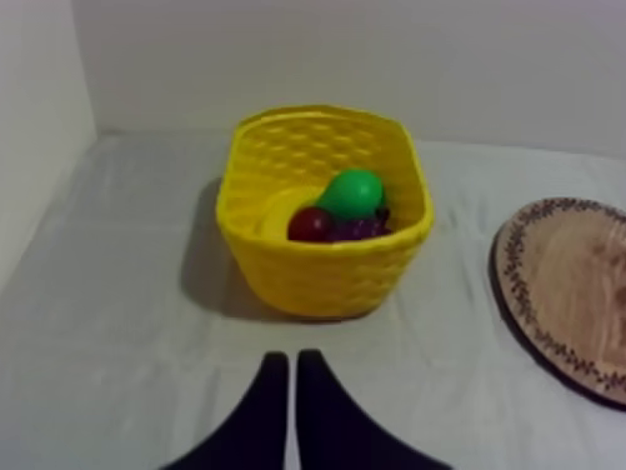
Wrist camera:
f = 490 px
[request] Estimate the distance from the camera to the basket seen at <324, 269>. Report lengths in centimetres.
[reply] about 38.9 centimeters
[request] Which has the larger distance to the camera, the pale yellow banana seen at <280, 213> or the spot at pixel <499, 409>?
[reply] the pale yellow banana seen at <280, 213>
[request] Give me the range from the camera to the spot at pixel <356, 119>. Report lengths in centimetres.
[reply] about 54.7 centimeters
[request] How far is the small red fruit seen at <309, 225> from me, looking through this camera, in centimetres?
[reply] about 48.5 centimeters
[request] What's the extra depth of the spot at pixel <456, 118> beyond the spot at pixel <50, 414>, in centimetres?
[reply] about 33.2 centimeters
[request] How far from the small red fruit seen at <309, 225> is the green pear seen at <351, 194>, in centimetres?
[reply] about 5.7 centimeters
